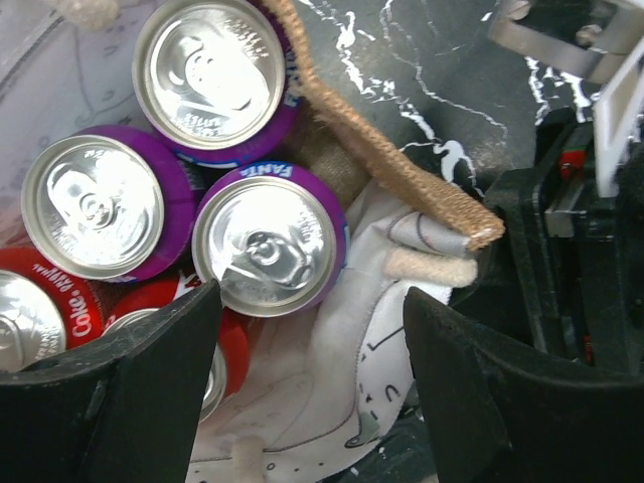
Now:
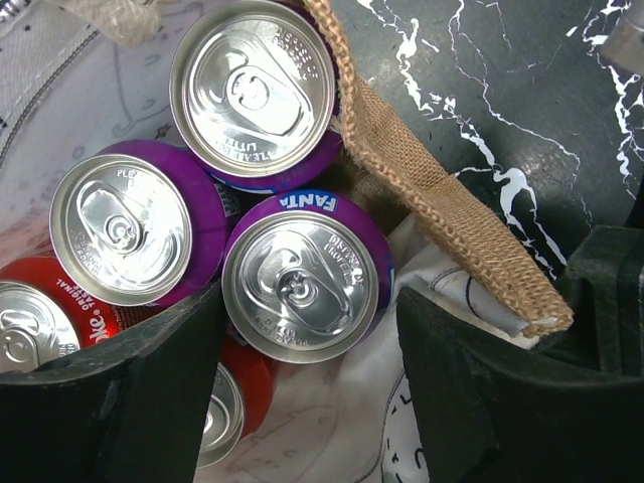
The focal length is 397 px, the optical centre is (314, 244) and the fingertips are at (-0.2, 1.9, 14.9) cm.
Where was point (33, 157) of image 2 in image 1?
[2, 146]
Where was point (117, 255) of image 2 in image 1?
[91, 231]
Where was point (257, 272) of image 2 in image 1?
[224, 236]
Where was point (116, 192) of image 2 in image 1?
[86, 172]
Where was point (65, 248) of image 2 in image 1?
[39, 230]
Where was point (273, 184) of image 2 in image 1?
[234, 157]
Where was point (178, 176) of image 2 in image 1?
[146, 154]
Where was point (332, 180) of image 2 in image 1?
[288, 158]
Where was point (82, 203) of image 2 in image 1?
[53, 185]
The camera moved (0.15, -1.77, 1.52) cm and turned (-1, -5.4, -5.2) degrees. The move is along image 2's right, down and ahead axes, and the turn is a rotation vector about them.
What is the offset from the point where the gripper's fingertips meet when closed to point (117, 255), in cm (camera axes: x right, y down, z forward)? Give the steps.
In image 1: (91, 231)
Lens distortion: small
With the camera's turn undone = (91, 231) rotated by (1, 5.4, 5.2) degrees = (140, 207)
Shift in y = 207 - 255 = -48 px
Pixels from centre = 207 - 244 = -37 px
Depth = (focal length × move down - pixels from centre × move ahead) / shift = (397 × (-1.77) - (-37) × 1.52) / (-48) = (-702.69 - (-56.24)) / (-48) = -646.45 / (-48) = 13.5 cm
Right of the camera = (x - centre x) × depth / focal length = (117 - 314) × 13.5 / 397 = -6.7 cm
Down from the camera = (y - centre y) × depth / focal length = (255 - 244) × 13.5 / 397 = 0.4 cm
From the fingertips = (right, down, depth) - fingertips = (-6.7, 0.4, 13.5) - (-0.2, 1.9, 14.9) = (-6.5, -1.5, -1.4) cm
Between the fingers? no
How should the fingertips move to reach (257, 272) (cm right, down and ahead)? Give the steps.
In image 1: (224, 236)
Lens distortion: small
With the camera's turn undone = (224, 236) rotated by (1, 5.4, 5.2) degrees = (264, 223)
Shift in y = 223 - 272 = -49 px
Pixels from centre = 223 - 244 = -21 px
Depth = (focal length × move down - pixels from centre × move ahead) / shift = (397 × (-1.77) - (-21) × 1.52) / (-49) = (-702.69 - (-31.92)) / (-49) = -670.77 / (-49) = 13.7 cm
Right of the camera = (x - centre x) × depth / focal length = (257 - 314) × 13.7 / 397 = -2.0 cm
Down from the camera = (y - centre y) × depth / focal length = (272 - 244) × 13.7 / 397 = 1.0 cm
From the fingertips = (right, down, depth) - fingertips = (-2.0, 1.0, 13.7) - (-0.2, 1.9, 14.9) = (-1.8, -0.9, -1.2) cm
Between the fingers? maybe
